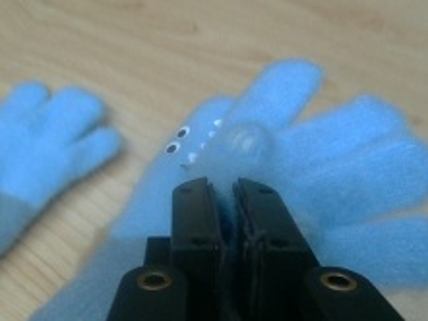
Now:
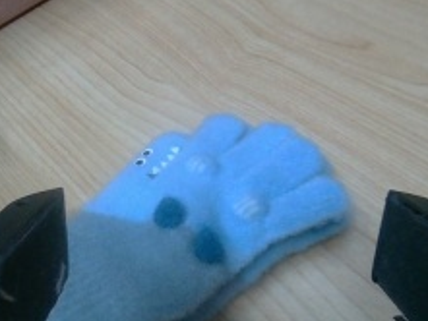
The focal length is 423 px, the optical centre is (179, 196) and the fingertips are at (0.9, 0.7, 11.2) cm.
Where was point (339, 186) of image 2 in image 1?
[117, 131]
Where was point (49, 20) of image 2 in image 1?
out of view
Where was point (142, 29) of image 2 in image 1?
out of view
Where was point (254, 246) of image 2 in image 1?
[49, 185]
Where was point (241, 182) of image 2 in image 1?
[44, 135]
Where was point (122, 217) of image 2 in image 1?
out of view
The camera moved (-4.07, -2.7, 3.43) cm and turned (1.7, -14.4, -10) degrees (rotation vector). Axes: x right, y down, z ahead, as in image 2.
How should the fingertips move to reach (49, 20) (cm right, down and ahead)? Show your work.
Match in image 1: out of view, so can't triangulate
Estimated depth ~ 29.0 cm
Right of the camera ~ -9.0 cm
Down from the camera ~ -12.2 cm
Offset = (right, down, depth) - fingertips = (-9.0, -12.2, 29.0) - (0.9, 0.7, 11.2) = (-9.9, -12.9, 17.8) cm
Would the fingertips close on that exact spot? no
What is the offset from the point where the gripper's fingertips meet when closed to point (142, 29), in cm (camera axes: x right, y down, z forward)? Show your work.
Match in image 1: out of view, so can't triangulate
Estimated depth ~ 26.8 cm
Right of the camera = (x - centre x) * depth / focal length = (142 - 179) * 26.8 / 423 = -2.3 cm
Down from the camera = (y - centre y) * depth / focal length = (29 - 196) * 26.8 / 423 = -10.6 cm
Offset = (right, down, depth) - fingertips = (-2.3, -10.6, 26.8) - (0.9, 0.7, 11.2) = (-3.2, -11.3, 15.6) cm
Would the fingertips close on that exact spot? no
